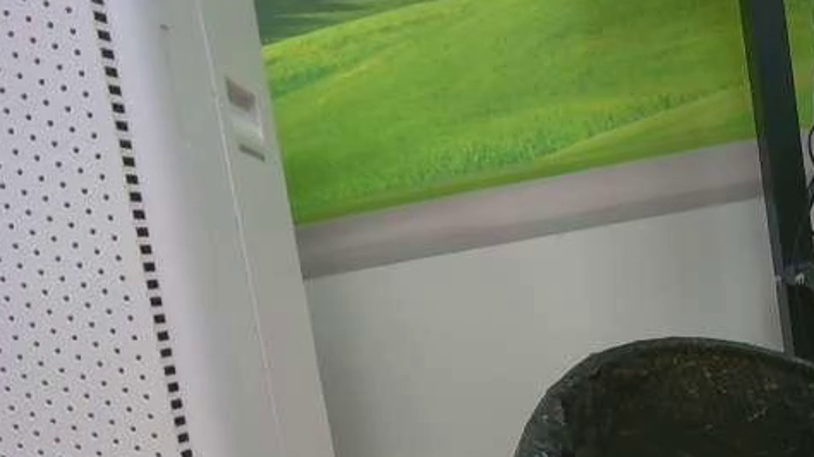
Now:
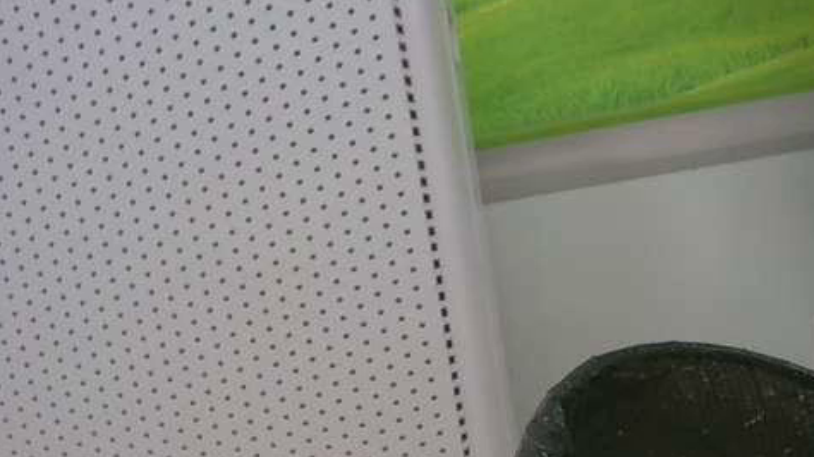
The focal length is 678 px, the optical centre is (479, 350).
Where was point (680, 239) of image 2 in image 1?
[549, 305]
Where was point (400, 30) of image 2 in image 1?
[123, 127]
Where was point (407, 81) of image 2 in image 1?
[133, 180]
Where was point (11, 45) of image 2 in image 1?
out of view
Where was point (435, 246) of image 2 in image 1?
[169, 351]
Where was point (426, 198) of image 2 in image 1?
[158, 301]
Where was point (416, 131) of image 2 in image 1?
[144, 232]
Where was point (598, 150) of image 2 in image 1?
[462, 215]
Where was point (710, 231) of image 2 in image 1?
[579, 296]
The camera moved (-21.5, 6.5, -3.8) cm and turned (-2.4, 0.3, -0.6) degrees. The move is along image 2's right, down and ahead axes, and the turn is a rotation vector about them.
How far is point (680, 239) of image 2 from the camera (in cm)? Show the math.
Match in image 1: (549, 305)
Lens distortion: small
Without the rotation = (549, 305) rotated by (2.4, -0.3, 0.6) degrees = (546, 277)
Disparity in x = 546 - 680 = -134 px
Pixels from centre = 546 - 479 = 67 px
Depth = (focal length * move right - pixels from centre * move ahead) / disparity = (678 * (-21.5) - 67 * (-3.8)) / (-134) = (-14577 - (-254.6)) / (-134) = -14322.4 / (-134) = 106.9 cm
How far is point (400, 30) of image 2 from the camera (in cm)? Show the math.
Match in image 1: (123, 127)
Lens distortion: small
Without the rotation = (123, 127) rotated by (2.4, -0.3, 0.6) degrees = (116, 91)
Disparity in x = 116 - 400 = -284 px
Pixels from centre = 116 - 479 = -363 px
Depth = (focal length * move right - pixels from centre * move ahead) / disparity = (678 * (-21.5) - (-363) * (-3.8)) / (-284) = (-14577 - 1379.4) / (-284) = -15956.4 / (-284) = 56.2 cm
